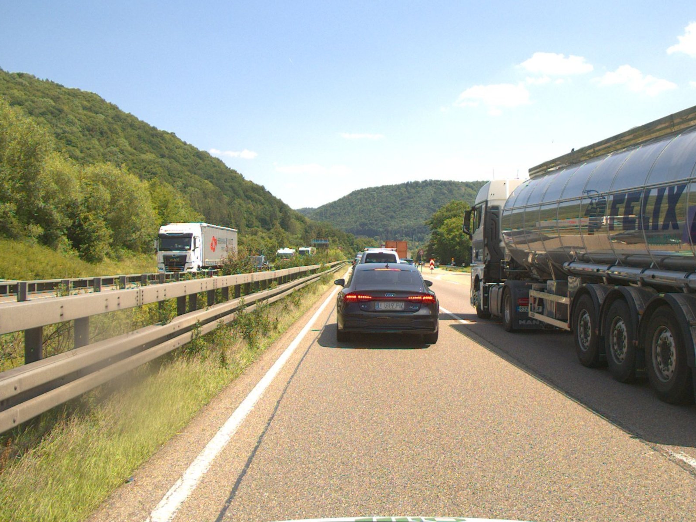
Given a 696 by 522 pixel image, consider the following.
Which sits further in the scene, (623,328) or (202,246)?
(202,246)

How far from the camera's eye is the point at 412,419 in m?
6.80

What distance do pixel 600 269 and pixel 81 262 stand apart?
60.4 metres

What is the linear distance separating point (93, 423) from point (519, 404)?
4.26m

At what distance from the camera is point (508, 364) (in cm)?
1037

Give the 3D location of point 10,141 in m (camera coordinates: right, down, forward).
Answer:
(-22.31, -7.53, 47.20)

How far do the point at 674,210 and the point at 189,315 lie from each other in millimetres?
6636

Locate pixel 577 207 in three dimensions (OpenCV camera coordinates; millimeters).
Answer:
(3691, -819, 11174)

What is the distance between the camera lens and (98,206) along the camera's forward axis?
6766cm

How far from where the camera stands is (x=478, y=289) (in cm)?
1923

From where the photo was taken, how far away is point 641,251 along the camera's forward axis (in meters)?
8.95

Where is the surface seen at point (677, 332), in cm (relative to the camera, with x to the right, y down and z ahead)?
(361, 74, 756)

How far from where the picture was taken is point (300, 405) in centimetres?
738

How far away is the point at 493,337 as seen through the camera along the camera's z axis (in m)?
14.2

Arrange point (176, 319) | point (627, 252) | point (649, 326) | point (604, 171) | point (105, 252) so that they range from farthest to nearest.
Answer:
1. point (105, 252)
2. point (604, 171)
3. point (627, 252)
4. point (176, 319)
5. point (649, 326)

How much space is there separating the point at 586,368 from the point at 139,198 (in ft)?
229

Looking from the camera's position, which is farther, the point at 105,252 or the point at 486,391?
the point at 105,252

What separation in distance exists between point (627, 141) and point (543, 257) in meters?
3.73

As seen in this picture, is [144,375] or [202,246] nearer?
[144,375]

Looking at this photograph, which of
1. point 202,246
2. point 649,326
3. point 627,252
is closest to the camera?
point 649,326

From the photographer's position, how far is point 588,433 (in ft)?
20.5

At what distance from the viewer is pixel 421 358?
11.0m

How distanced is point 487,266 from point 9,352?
42.3 ft
